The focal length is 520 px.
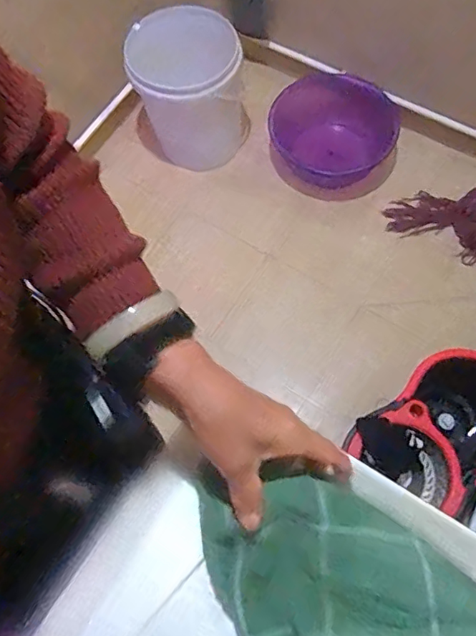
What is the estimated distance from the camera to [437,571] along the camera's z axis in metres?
0.394

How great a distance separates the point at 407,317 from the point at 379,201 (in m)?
0.386

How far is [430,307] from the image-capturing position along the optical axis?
1.373 meters

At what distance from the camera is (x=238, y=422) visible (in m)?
0.387

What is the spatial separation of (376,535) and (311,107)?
1472 mm

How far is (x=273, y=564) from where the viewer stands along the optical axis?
415 mm

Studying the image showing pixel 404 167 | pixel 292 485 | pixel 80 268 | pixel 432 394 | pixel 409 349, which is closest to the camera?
pixel 80 268

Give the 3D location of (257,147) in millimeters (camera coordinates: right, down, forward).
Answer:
(62, -544, 1621)

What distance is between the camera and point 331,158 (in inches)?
62.44

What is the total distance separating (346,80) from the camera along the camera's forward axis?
1547 millimetres

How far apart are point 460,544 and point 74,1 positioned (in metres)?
1.767

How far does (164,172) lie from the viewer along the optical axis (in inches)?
63.61

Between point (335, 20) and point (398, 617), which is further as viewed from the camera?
point (335, 20)

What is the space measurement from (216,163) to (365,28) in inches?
22.88

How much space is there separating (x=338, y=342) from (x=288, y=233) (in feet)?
1.164

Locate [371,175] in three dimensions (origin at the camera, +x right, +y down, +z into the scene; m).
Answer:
(0.416, -0.444, 1.561)

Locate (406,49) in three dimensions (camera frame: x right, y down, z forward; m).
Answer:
(0.486, -0.772, 1.420)

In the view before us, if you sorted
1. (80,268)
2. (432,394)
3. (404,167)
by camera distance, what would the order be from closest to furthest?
(80,268)
(432,394)
(404,167)

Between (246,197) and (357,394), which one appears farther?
(246,197)

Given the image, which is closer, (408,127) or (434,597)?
(434,597)

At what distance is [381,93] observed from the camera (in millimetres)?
1507

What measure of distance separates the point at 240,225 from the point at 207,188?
0.602 feet

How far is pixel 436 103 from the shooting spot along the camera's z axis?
1.477m
